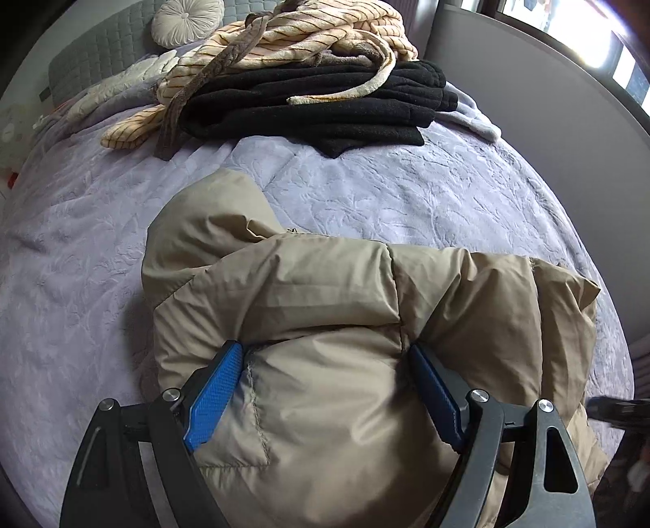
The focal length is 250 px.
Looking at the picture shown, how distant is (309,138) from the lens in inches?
12.18

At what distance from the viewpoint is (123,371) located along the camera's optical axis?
6.82 inches

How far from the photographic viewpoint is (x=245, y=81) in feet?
0.878

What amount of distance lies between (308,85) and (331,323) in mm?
338

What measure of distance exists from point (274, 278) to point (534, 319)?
0.131 m

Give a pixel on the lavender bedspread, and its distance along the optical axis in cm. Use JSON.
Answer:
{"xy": [427, 195], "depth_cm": 28.0}

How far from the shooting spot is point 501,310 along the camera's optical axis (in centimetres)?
9.9

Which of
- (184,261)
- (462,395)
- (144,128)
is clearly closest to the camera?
(462,395)

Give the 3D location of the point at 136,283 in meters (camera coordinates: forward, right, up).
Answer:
(0.220, -0.210, -0.006)

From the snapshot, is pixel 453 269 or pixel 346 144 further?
pixel 346 144

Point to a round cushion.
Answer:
[187, 20]

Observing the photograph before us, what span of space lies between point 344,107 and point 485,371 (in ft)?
1.120

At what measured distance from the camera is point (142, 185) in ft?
0.950

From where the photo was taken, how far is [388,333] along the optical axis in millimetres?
115

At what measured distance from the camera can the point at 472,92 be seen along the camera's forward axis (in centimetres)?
72.7

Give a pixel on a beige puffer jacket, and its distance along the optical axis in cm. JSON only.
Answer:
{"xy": [325, 308], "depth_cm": 11.0}

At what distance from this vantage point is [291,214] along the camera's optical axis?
0.839 ft

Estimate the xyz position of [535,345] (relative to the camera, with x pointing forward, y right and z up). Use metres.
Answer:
(0.088, 0.102, -0.033)

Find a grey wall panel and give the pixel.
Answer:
[548,121]

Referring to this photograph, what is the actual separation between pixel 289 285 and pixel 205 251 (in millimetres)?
59

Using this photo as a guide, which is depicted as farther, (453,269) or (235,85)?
(235,85)

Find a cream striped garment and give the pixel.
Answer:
[293,36]
